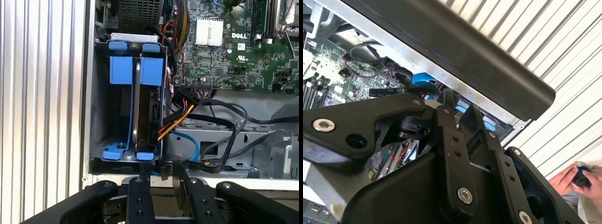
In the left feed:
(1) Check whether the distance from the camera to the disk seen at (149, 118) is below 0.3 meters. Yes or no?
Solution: Yes.
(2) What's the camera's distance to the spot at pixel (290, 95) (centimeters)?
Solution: 34.3
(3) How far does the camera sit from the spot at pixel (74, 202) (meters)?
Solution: 0.092
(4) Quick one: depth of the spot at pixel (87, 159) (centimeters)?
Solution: 17.5
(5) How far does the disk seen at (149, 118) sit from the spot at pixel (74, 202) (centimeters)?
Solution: 11.0
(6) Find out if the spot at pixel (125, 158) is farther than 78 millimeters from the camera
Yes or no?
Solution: Yes.
